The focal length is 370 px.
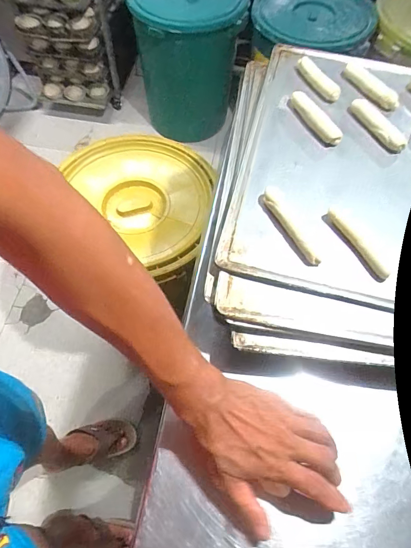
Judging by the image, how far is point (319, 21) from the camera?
134.0 centimetres

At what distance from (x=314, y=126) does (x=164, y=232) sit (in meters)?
0.460

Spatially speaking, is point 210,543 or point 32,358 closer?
point 210,543

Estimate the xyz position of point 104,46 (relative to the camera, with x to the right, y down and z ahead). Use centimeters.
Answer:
(-42.3, -95.0, 153.9)

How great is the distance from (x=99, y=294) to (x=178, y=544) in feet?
0.834

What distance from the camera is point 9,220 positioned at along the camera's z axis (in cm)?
22.3

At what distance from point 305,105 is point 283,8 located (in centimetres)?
111.0

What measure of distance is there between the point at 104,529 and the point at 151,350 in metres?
0.926

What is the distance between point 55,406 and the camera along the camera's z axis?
1169 millimetres

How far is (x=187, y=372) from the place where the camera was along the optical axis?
1.100 feet

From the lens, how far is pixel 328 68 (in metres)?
0.602

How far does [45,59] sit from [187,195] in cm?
120.9

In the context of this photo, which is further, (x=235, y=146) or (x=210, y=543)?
(x=235, y=146)

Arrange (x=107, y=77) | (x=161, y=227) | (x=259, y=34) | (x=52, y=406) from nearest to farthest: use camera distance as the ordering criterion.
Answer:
(x=161, y=227) → (x=52, y=406) → (x=259, y=34) → (x=107, y=77)

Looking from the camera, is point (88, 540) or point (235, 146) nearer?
point (235, 146)

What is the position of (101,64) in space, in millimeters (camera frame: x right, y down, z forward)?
(-453, -914, 1610)

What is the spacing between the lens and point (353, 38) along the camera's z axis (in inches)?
51.61

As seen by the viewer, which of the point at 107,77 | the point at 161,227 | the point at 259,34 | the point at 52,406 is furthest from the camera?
the point at 107,77

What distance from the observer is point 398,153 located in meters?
0.526

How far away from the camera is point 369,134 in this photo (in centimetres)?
55.2

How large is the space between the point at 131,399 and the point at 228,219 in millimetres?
915

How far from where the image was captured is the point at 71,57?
157.7 centimetres

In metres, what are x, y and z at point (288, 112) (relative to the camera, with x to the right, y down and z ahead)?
(0.125, -0.243, 0.556)
